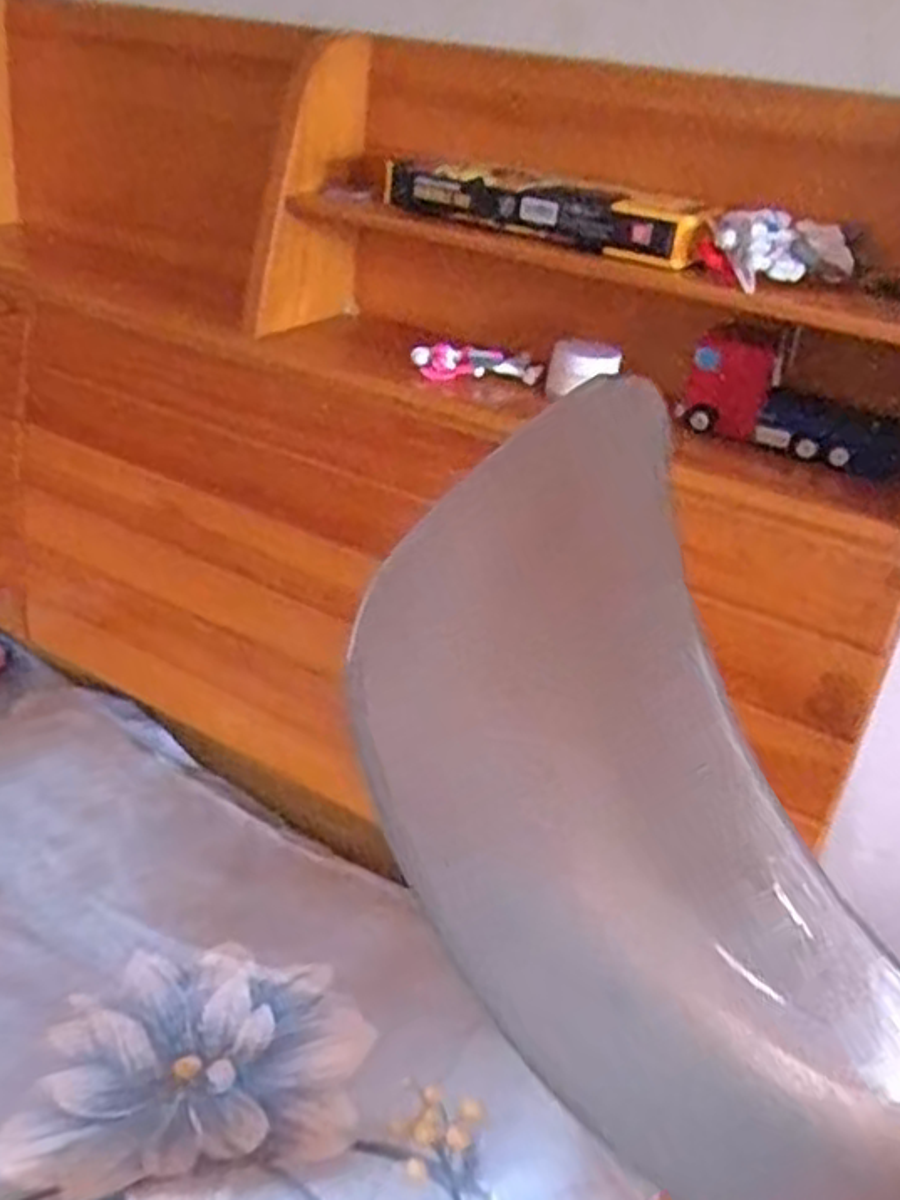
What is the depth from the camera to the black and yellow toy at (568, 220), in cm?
77.8
